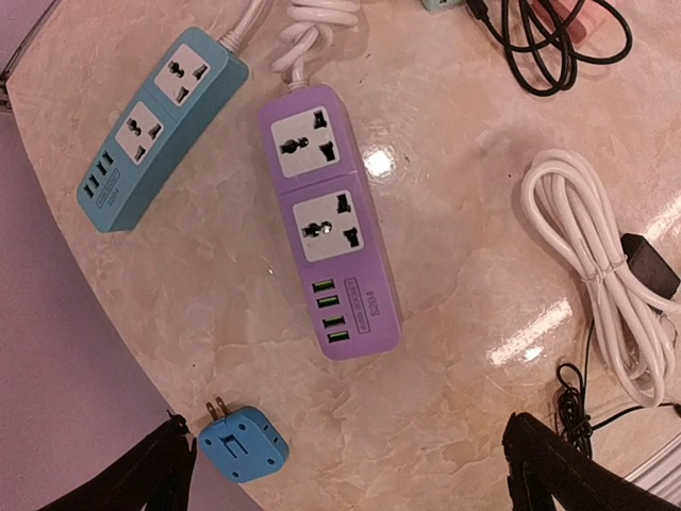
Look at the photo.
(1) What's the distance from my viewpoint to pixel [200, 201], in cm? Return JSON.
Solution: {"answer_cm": 25.3}
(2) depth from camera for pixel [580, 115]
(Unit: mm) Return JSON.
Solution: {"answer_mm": 200}
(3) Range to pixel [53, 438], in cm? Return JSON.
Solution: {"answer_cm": 20.5}
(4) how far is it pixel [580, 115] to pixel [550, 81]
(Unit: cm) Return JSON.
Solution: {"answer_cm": 3.3}
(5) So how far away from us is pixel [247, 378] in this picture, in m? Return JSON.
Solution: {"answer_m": 0.266}
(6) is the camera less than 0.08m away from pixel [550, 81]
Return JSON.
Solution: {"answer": false}
